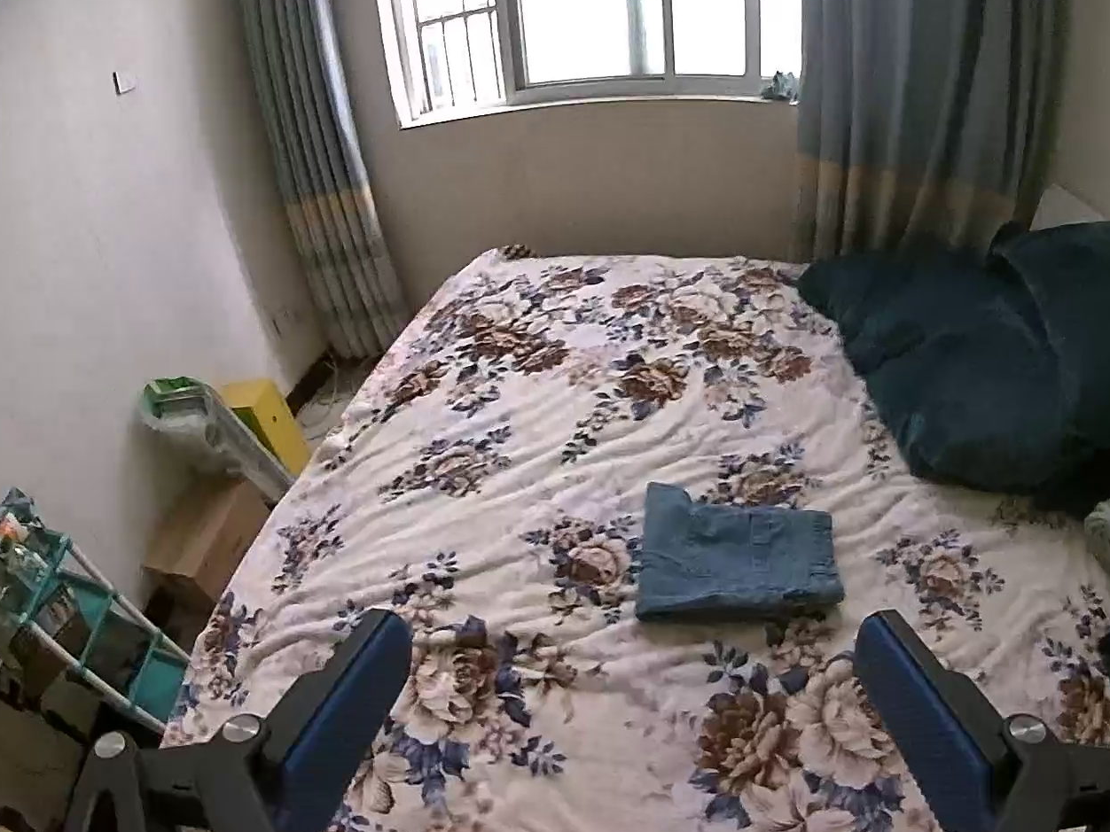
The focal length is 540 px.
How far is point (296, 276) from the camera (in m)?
2.034
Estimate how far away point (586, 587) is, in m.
0.868
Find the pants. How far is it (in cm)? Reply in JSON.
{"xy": [738, 566], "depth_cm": 85.8}
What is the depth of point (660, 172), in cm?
177.5
